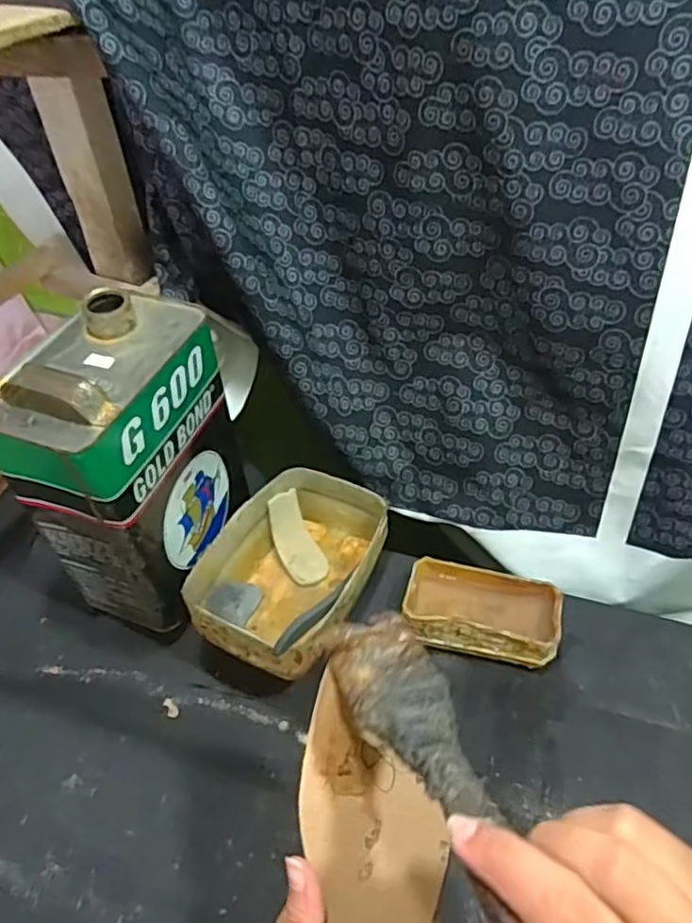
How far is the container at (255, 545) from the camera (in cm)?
58.0
